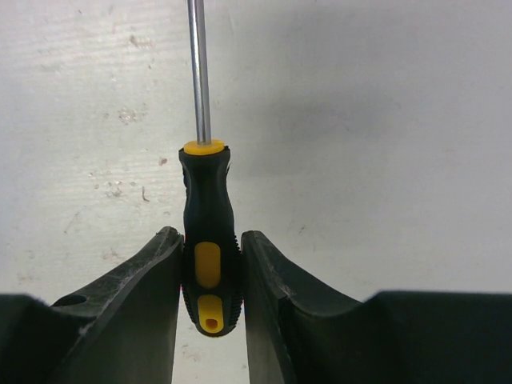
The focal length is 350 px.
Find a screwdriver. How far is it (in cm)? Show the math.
Position in the image: (212, 263)
Edges: (206, 48), (213, 336)
Span in the image = sqrt((213 - 206)^2 + (336 - 48)^2) = 288 px
Physical span: about 10.8 cm
Distance = focal length * physical span / span in the image = 350 * 10.8 / 288 = 13.1 cm
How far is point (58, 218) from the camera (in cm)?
24.4
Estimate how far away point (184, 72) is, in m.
0.205
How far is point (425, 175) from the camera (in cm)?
22.7
